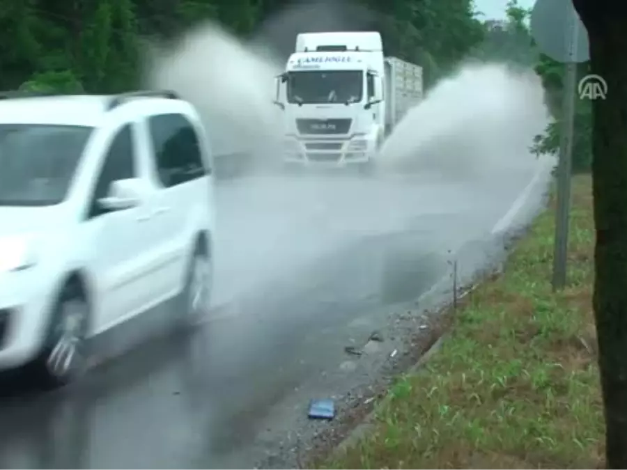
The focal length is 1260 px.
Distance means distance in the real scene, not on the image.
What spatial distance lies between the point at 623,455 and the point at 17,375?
4826 mm

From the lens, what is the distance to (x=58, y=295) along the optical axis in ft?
25.5

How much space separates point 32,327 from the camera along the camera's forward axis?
7.52 meters

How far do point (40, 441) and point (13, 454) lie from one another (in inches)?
10.0

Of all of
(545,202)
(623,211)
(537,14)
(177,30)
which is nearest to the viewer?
(623,211)

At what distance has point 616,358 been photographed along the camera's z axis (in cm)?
421

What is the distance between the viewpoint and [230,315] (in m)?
10.9

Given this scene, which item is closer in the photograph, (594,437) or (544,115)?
(594,437)

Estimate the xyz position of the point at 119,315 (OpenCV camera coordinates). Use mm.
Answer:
(-1351, 558, 8755)

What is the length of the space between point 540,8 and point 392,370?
311cm

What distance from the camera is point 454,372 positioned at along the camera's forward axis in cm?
779

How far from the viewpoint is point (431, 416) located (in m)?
6.73

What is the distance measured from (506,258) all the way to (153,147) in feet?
17.9

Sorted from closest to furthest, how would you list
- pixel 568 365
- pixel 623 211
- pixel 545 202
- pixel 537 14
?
pixel 623 211, pixel 568 365, pixel 537 14, pixel 545 202

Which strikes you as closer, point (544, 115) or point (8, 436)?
point (8, 436)

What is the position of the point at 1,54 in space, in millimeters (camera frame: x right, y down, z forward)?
(-7200, -4158, 28931)

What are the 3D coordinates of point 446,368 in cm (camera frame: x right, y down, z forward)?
(83, 84, 793)

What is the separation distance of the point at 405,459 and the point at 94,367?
3.36 m

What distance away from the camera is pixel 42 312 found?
7.59 m

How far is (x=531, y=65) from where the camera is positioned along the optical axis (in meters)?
35.2

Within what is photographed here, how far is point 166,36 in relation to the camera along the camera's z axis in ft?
123

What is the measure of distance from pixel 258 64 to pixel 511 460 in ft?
121

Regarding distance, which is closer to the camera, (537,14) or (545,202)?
(537,14)
